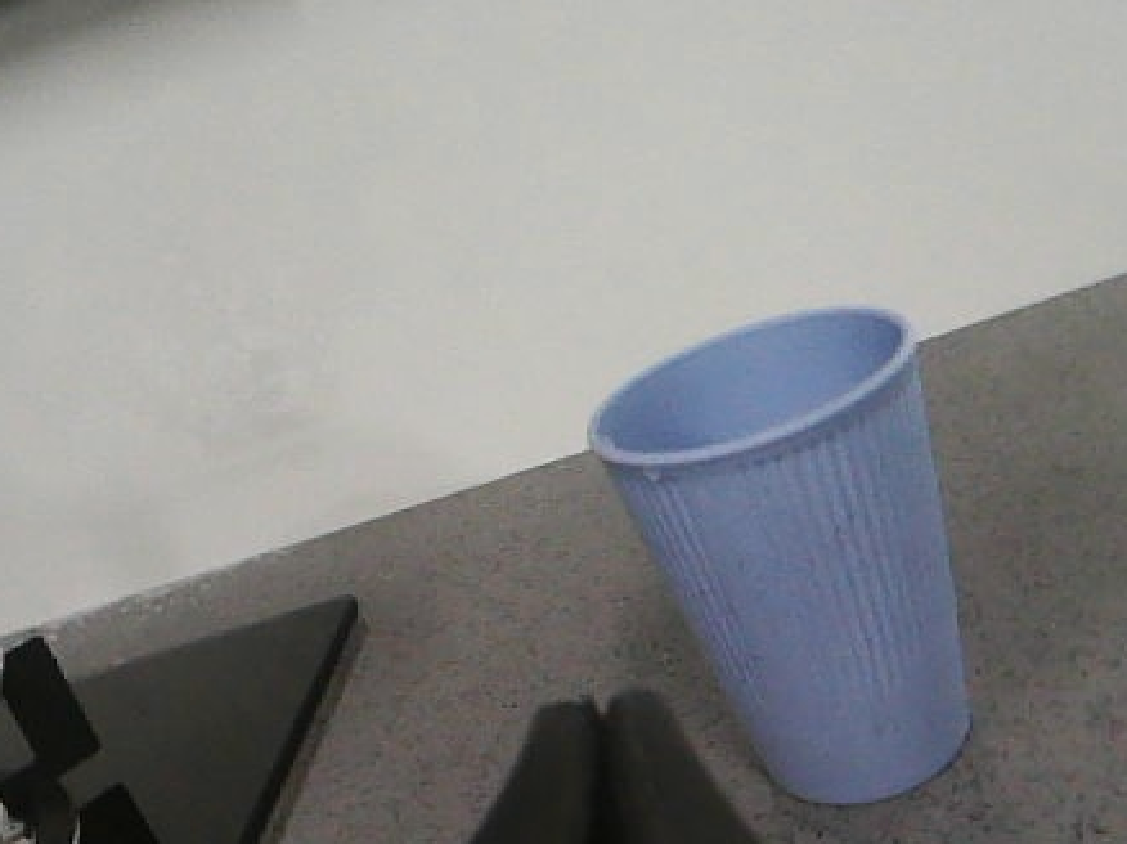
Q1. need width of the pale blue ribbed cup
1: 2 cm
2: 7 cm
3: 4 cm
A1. 2

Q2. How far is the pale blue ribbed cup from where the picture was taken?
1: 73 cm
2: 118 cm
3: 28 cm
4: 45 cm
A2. 3

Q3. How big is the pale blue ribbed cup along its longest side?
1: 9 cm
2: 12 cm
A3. 2

